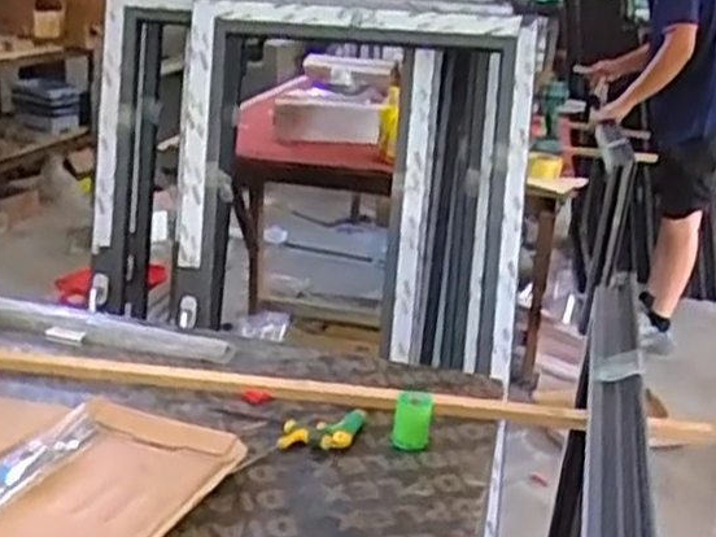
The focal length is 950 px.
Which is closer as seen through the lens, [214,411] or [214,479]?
[214,479]

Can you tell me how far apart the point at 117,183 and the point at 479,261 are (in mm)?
864

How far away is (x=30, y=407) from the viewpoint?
1.191 m

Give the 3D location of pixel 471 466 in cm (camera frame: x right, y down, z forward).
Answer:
(13.8, 24.1, 115.6)

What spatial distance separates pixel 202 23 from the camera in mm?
2096

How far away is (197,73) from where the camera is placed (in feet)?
6.649

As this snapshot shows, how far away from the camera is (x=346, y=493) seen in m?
1.074

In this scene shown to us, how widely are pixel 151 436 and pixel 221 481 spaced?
12.7 cm

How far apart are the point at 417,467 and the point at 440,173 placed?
1.153 metres

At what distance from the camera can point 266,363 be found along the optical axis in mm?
1400

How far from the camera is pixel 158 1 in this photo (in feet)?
6.958

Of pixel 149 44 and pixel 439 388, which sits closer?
pixel 439 388

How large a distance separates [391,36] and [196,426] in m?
1.142

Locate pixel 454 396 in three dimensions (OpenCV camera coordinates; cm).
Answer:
(13.2, 17.5, 129.8)

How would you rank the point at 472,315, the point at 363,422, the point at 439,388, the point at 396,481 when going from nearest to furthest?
the point at 396,481 → the point at 363,422 → the point at 439,388 → the point at 472,315

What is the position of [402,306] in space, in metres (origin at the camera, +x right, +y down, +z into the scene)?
(0.100, 0.086, 2.133)

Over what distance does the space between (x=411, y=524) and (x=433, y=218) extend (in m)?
1.330

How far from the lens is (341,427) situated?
3.866 feet

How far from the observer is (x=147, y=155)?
7.872 feet

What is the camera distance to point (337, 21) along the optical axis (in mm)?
2072

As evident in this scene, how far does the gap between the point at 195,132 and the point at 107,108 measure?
7.80 inches

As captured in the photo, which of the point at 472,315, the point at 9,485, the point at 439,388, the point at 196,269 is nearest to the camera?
the point at 9,485

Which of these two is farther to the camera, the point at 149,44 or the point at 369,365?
the point at 149,44
